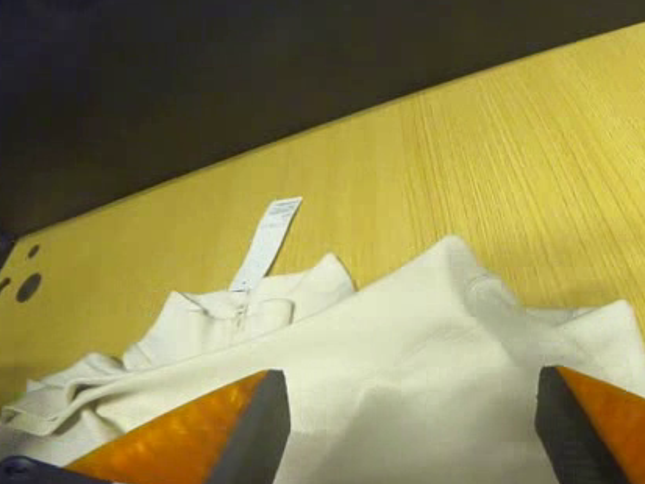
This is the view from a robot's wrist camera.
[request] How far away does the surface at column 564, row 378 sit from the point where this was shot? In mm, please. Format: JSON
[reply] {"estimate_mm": 135}
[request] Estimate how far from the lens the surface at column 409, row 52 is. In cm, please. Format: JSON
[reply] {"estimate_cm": 43.6}
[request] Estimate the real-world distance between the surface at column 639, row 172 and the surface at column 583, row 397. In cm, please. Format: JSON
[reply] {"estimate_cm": 26.2}
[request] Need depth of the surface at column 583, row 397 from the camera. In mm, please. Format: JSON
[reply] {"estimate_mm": 121}
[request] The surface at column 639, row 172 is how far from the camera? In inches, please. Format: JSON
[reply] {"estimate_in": 12.0}
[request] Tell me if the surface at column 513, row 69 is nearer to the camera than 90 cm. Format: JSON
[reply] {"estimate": true}
